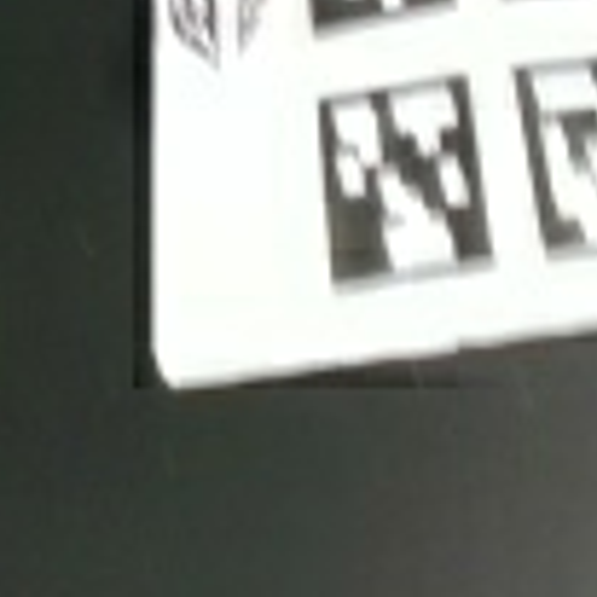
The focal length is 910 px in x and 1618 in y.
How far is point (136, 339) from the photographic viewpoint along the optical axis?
271 millimetres

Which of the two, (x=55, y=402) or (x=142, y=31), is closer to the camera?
(x=55, y=402)

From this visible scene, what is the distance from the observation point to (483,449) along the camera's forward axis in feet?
0.85

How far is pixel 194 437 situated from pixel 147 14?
101mm

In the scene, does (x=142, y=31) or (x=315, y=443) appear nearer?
(x=315, y=443)

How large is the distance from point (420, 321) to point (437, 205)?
0.083 ft

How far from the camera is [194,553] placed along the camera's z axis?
0.25m

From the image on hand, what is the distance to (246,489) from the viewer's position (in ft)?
0.83

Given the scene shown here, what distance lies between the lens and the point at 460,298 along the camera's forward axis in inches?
10.80

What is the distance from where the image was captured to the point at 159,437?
25.9 cm

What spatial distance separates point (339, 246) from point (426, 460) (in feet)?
0.16

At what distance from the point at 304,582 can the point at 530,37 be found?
13.3 centimetres

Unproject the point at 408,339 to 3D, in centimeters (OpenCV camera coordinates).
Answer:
(3.1, 0.7, 27.0)

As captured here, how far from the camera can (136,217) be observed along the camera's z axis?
287 mm

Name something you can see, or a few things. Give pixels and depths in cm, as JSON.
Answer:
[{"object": "marker board", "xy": [460, 89], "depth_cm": 30.2}]

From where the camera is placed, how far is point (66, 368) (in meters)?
0.27

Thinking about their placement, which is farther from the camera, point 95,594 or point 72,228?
point 72,228

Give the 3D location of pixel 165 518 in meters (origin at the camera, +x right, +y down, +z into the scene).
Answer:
(-0.037, 0.034, 0.250)
